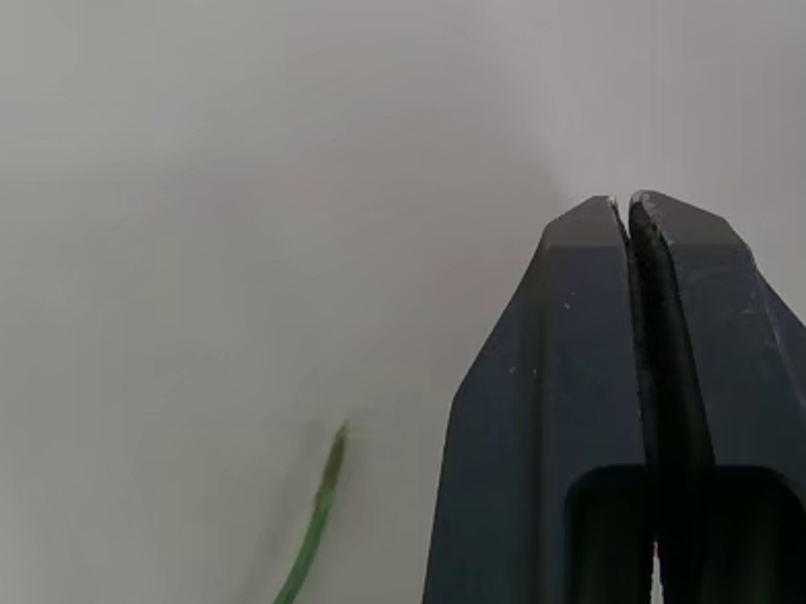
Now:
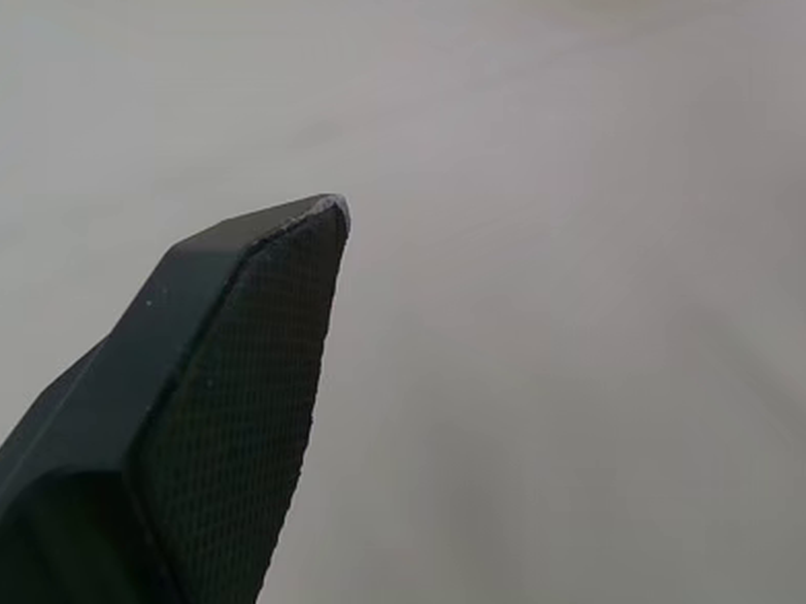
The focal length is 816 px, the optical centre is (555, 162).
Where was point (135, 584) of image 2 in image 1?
on the gripper
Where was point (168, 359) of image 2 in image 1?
on the gripper
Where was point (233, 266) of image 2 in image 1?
on the gripper
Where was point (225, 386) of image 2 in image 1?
on the gripper
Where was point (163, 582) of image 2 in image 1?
on the gripper
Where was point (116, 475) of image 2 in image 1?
on the gripper
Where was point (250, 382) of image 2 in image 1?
on the gripper
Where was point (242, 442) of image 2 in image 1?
on the gripper
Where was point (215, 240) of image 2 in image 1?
on the gripper
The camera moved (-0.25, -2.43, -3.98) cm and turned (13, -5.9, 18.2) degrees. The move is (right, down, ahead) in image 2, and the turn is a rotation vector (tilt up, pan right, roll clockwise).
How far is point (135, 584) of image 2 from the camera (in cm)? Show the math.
Match in image 1: it moves with the camera, so can't triangulate
Estimated depth ~ 5.8 cm
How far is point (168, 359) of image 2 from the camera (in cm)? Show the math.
Match in image 1: it moves with the camera, so can't triangulate
Estimated depth ~ 6.2 cm
